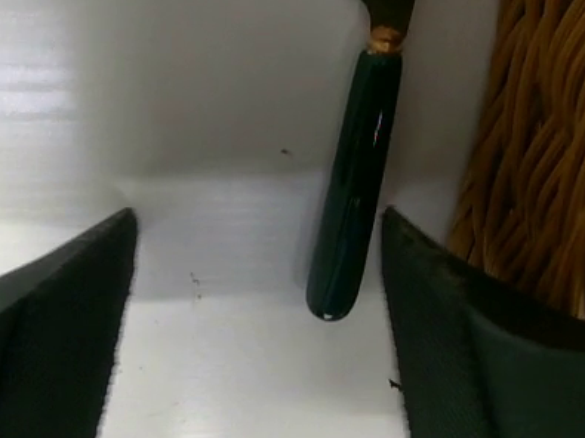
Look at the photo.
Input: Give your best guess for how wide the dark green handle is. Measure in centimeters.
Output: 1.2cm
